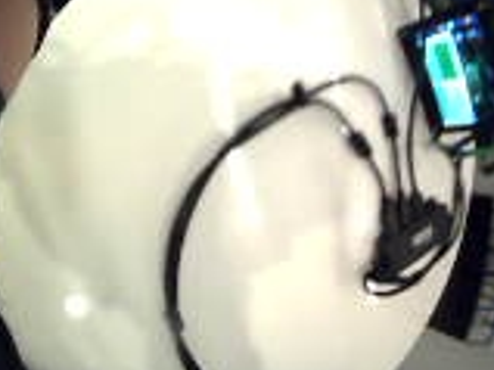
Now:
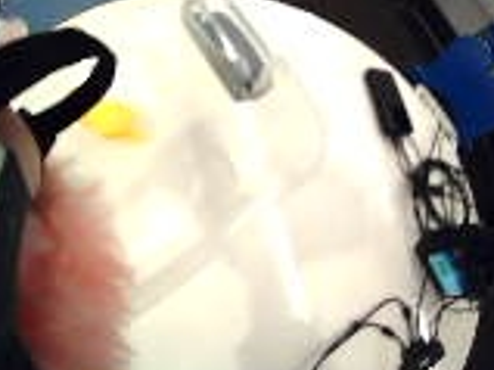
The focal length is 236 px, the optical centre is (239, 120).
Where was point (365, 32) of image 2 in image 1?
out of view
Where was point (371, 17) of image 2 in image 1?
out of view
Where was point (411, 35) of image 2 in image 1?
out of view
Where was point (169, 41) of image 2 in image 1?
out of view
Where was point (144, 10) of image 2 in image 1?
out of view
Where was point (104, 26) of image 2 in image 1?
out of view
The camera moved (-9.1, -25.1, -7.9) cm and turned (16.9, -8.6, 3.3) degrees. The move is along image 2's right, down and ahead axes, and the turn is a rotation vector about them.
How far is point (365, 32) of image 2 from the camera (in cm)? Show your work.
In image 1: out of view, so can't triangulate
Depth by eye: about 151.8 cm
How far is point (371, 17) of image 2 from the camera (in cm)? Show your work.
In image 1: out of view, so can't triangulate
Depth by eye: about 160.6 cm
